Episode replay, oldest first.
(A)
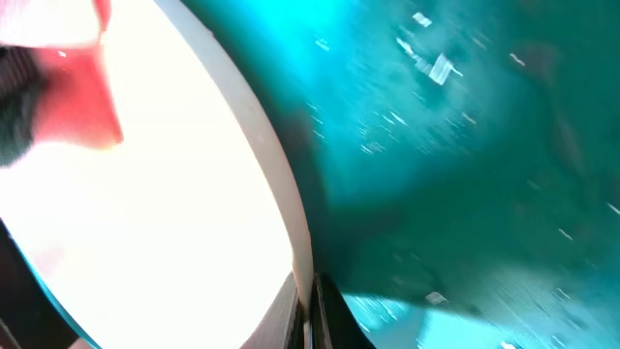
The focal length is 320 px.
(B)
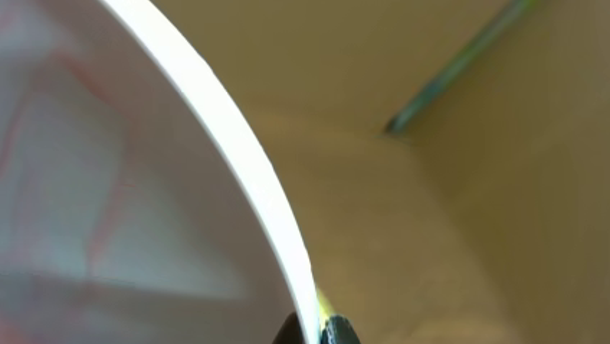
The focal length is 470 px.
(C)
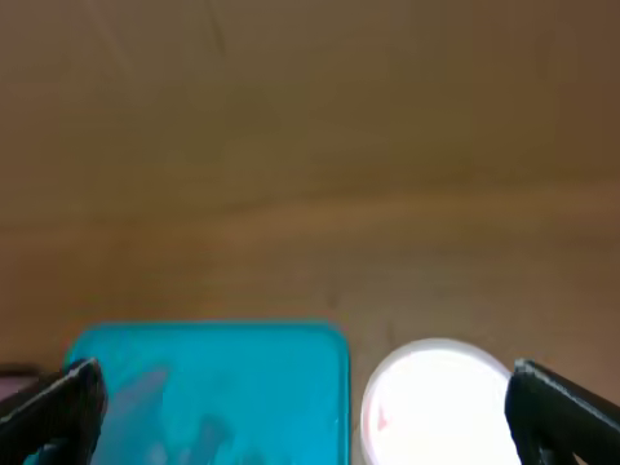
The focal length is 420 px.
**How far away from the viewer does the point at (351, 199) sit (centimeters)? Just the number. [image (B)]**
68

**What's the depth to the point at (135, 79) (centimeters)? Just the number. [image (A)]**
9

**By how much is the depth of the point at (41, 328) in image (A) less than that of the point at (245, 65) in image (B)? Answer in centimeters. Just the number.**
47

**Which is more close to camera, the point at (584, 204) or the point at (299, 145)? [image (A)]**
point at (584, 204)

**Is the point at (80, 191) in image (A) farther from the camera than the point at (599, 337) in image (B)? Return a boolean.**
false

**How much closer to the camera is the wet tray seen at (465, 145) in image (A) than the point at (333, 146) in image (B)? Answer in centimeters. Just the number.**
69

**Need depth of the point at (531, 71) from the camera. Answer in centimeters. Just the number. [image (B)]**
71

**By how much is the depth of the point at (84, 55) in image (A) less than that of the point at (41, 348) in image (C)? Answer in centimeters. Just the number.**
55

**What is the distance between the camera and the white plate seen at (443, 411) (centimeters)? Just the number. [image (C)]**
48

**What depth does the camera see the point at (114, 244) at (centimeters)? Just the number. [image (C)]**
75

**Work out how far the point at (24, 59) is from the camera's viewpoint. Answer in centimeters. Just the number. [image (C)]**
53

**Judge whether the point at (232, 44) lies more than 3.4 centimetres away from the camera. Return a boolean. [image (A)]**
true

